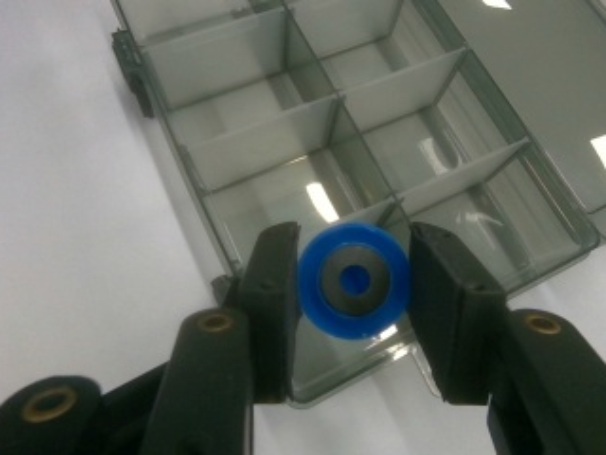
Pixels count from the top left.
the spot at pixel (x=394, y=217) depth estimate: 158 millimeters
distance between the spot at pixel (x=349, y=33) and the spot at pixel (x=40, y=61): 156 millimeters
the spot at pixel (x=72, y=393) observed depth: 59 millimeters
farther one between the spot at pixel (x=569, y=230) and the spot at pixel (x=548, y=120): the spot at pixel (x=548, y=120)
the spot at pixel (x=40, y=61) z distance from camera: 208 millimeters
